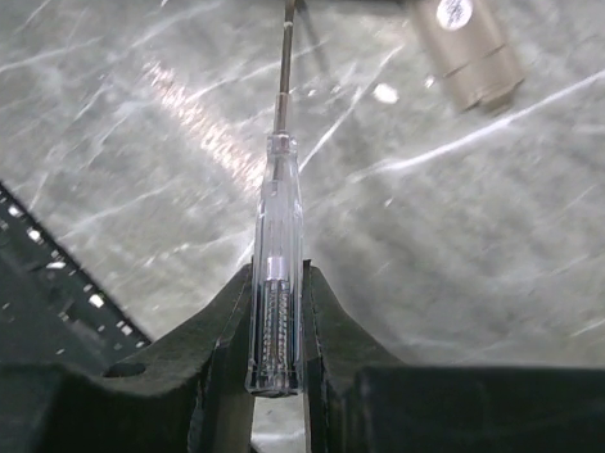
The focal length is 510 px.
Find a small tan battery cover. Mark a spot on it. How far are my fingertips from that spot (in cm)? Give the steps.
Where the fingertips would meet: at (280, 276), depth ~ 14.9 cm
Small tan battery cover: at (459, 27), depth ~ 16.7 cm
Forward = object depth - fingertip depth = 16.7 - 14.9 = 1.8 cm
Right of the fingertips ~ 5.9 cm
Down from the fingertips ~ -8.1 cm
Total distance = sqrt(forward**2 + right**2 + down**2) = sqrt(1.8**2 + 5.9**2 + (-8.1)**2) = 10.2 cm
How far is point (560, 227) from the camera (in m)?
0.171
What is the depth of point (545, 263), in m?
0.173
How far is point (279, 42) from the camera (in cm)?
18.2
